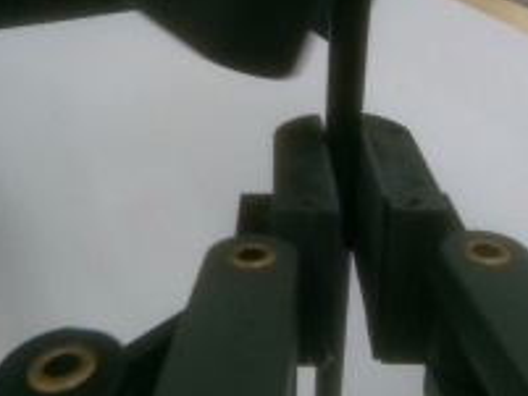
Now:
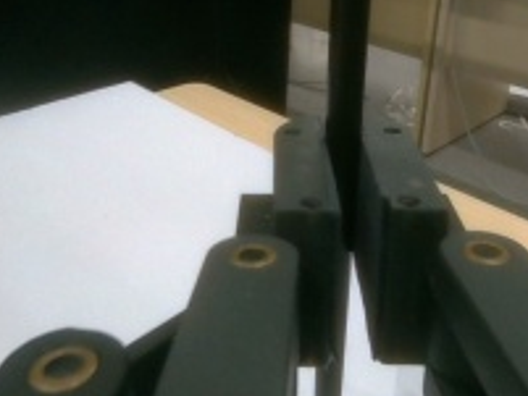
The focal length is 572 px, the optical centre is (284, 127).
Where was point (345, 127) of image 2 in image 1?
on the gripper
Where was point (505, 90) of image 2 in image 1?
out of view
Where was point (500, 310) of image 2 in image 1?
on the gripper
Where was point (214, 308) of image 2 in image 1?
on the gripper
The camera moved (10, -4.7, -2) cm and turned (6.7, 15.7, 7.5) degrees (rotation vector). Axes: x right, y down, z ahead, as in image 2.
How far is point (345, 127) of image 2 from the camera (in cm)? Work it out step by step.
Same point in image 1: it moves with the camera, so can't triangulate
Depth by eye ≈ 9.5 cm
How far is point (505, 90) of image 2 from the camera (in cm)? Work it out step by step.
Same point in image 1: out of view, so can't triangulate
Depth by eye ≈ 208.8 cm
